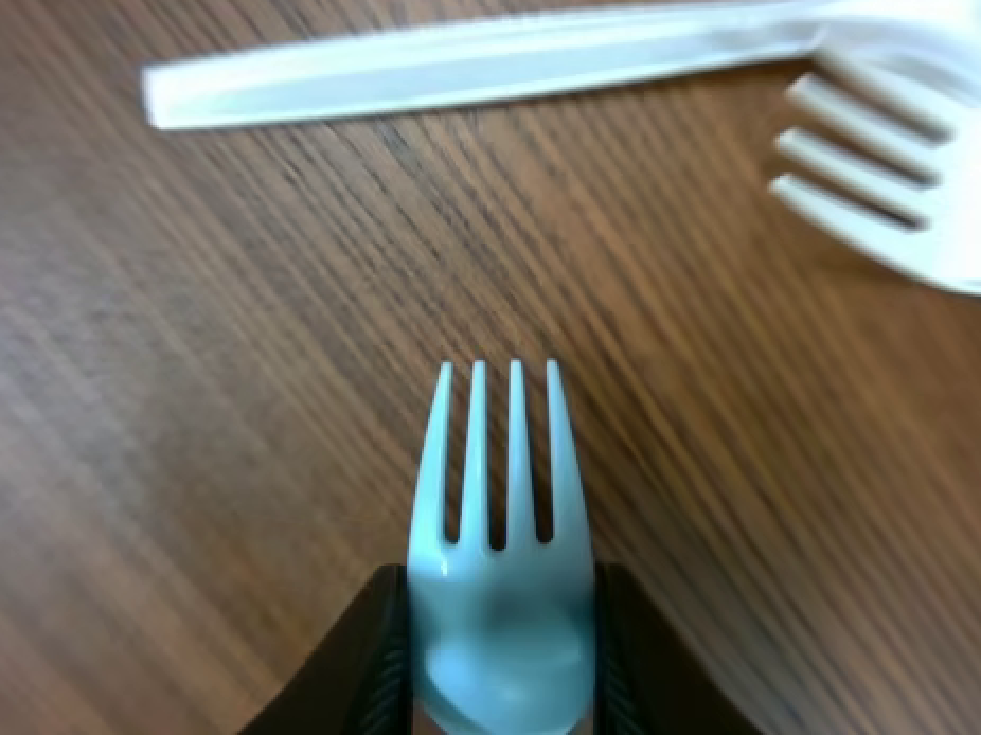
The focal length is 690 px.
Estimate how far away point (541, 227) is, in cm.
10.5
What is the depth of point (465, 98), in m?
0.103
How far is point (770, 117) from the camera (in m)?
0.103
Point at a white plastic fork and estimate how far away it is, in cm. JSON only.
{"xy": [501, 604], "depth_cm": 8.9}
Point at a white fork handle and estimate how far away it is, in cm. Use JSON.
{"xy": [530, 56], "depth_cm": 10.3}
